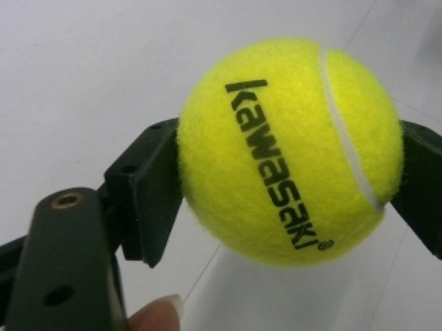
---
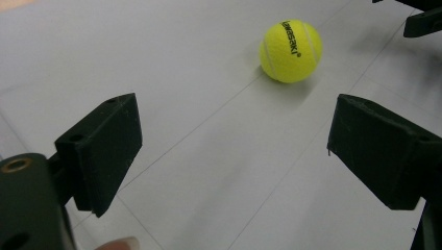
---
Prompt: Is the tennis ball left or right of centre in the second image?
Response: right

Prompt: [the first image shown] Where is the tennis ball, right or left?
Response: right

